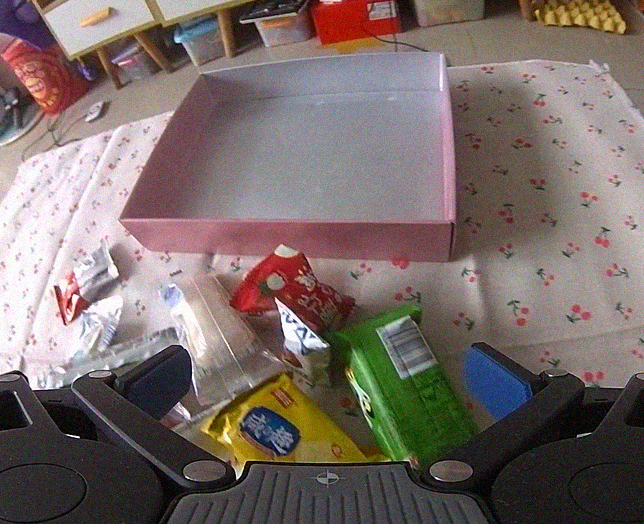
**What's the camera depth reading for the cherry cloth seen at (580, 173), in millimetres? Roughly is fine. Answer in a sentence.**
It's about 287mm away.

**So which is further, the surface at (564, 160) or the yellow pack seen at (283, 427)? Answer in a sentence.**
The surface at (564, 160) is deeper.

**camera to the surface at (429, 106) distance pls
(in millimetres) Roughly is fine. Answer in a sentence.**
I'd say 363mm.

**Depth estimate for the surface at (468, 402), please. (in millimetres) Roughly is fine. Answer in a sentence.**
It's about 225mm away.

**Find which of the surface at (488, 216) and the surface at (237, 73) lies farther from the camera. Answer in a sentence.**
My answer is the surface at (237, 73).

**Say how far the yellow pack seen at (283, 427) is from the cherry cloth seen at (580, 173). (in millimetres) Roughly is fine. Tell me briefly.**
Around 289mm.

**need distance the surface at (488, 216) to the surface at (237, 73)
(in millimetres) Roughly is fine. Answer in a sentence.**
That's roughly 283mm.

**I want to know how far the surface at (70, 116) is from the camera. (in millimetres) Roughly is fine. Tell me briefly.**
About 1255mm.

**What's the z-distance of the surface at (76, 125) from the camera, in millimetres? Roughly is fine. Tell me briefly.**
Approximately 1202mm.

